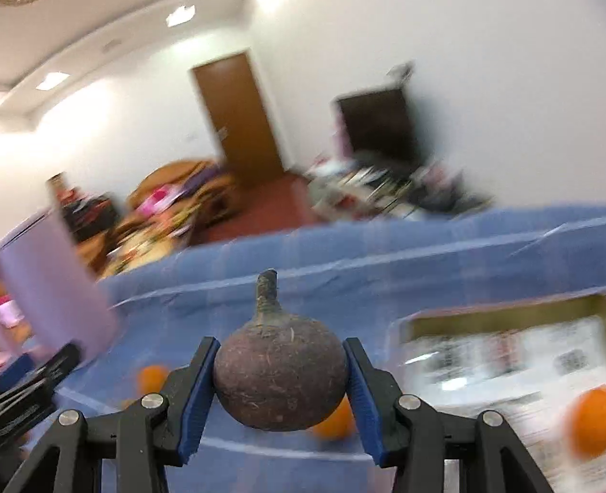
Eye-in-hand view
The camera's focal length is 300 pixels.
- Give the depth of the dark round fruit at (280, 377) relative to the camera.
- Somewhere near 0.3 ft.
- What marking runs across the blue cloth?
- Pale, whitish stripes run across the blue cloth.
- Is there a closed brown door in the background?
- Yes, there is a closed brown door in the background.
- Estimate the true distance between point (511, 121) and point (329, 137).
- ~6.5 ft
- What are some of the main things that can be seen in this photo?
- Gripper jaws, a dark round fruit, orange objects, a blue cloth, a box, a door
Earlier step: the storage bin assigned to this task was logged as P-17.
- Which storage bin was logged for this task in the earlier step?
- The storage bin logged for this task was P-17.
